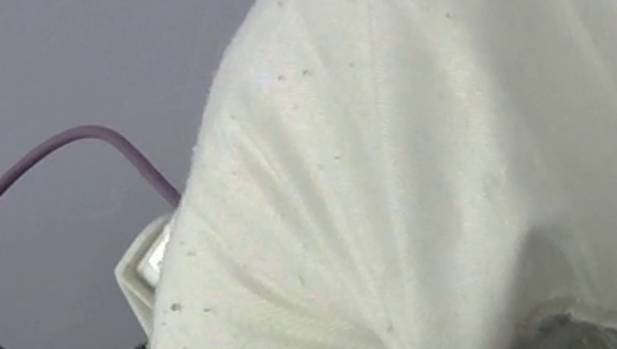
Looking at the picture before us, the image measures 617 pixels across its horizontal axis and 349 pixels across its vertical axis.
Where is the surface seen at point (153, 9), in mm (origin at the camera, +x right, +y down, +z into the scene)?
(-143, -156, 804)

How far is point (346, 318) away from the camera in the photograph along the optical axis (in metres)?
0.118

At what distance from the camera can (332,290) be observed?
0.119 metres

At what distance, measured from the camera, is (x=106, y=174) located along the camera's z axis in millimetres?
807

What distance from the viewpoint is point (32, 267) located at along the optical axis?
797 mm

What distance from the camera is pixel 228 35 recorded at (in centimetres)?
82.8

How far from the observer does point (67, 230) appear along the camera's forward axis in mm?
803

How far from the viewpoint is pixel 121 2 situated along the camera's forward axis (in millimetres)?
795

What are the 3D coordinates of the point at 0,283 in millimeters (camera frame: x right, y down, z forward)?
(-285, 107, 790)

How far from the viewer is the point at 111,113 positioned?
802 millimetres

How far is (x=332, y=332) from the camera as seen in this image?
12.1 cm
